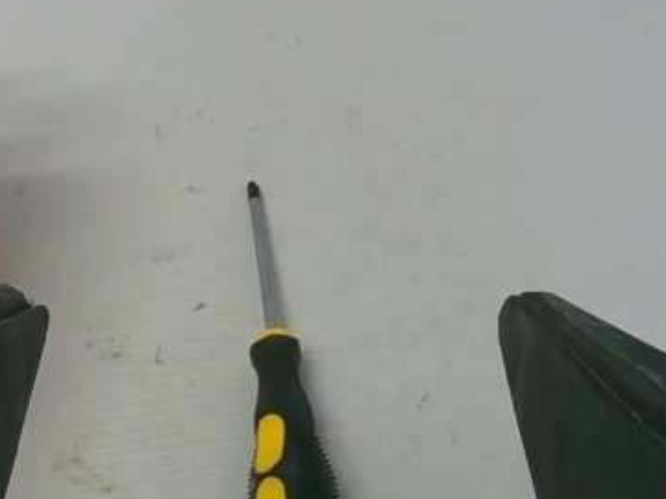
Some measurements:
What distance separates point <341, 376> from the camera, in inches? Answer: roughly 12.6 inches
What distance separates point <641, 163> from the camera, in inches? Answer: roughly 14.9 inches
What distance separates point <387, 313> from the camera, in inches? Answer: roughly 13.3 inches
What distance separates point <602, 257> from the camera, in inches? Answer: roughly 13.6 inches
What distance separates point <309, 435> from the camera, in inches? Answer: roughly 11.0 inches
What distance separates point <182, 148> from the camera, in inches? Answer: roughly 16.3 inches
